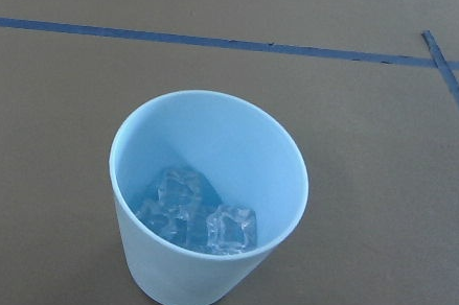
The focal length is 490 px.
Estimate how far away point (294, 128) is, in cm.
31.7
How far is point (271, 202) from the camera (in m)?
0.22
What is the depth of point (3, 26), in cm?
35.5
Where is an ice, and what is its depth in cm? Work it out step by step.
Position in the image: (232, 224)
Endpoints: (207, 229), (255, 227)
Apparent size = sqrt((255 - 207)^2 + (229 - 227)^2) = 48 px
Actual size ≈ 2.3 cm
Depth = focal length * actual size / apparent size = 490 * 2.3 / 48 = 23.5 cm
